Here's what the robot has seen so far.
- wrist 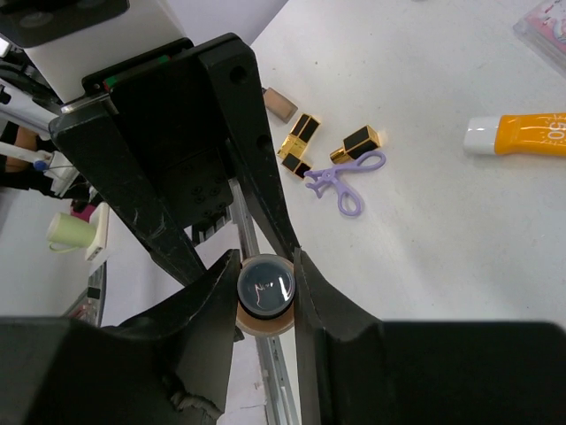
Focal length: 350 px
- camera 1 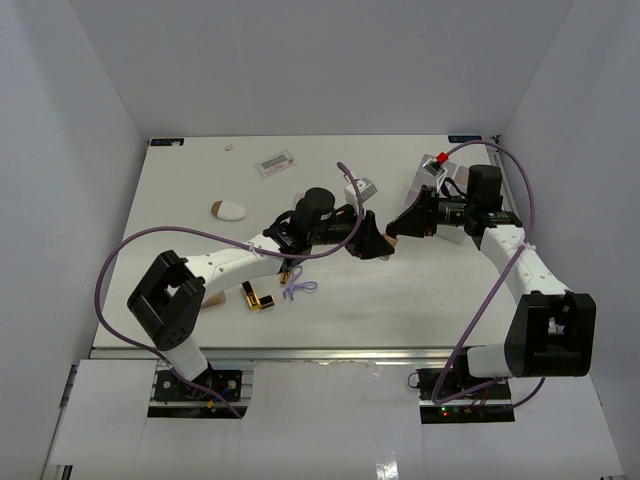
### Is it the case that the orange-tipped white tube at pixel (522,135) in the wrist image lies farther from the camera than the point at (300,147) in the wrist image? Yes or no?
No.

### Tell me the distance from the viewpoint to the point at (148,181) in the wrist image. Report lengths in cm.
The camera is 14.8 centimetres from the point at (148,181) in the wrist image.

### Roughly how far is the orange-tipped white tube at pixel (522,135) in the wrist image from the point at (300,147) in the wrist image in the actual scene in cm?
They're about 28.6 centimetres apart.

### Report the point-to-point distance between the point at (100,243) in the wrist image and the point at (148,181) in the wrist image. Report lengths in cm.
roughly 94.2 centimetres

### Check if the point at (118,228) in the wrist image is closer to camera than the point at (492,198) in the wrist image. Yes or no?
No.

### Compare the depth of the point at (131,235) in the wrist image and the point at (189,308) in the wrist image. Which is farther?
Looks like the point at (131,235) in the wrist image.

